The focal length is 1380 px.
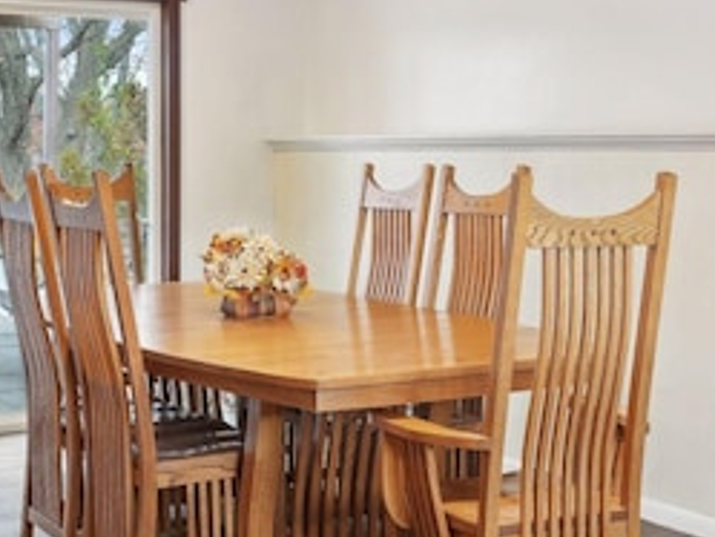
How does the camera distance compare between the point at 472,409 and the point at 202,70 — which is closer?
the point at 472,409

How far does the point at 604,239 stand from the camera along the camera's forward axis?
2.91 m

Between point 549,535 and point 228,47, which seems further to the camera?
point 228,47

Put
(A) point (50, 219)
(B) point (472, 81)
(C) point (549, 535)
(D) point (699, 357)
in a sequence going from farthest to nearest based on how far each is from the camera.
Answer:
(B) point (472, 81)
(D) point (699, 357)
(A) point (50, 219)
(C) point (549, 535)

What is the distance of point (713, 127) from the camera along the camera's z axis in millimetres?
4456

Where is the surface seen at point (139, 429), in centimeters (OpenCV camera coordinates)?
(-56, 41, 354)

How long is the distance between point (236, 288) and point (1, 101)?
2.33m

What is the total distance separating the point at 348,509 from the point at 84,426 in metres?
0.78

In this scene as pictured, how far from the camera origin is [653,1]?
15.2 ft

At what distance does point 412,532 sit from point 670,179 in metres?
1.00

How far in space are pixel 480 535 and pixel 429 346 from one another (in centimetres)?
71

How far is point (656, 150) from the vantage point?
180 inches

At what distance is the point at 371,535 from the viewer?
3.92 metres

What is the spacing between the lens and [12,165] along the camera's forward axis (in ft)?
19.6

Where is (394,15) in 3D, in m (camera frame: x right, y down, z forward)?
(0.16, -1.09, 5.93)

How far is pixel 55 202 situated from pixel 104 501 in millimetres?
835

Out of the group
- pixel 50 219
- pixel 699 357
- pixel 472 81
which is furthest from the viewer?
pixel 472 81

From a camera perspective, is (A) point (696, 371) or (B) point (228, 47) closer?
(A) point (696, 371)

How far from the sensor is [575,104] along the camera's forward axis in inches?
196

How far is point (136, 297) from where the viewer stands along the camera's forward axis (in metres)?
4.56

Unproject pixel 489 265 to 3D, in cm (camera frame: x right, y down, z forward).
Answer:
(40, -1, 427)

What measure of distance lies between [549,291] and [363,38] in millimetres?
3478

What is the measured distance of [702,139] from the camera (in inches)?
172
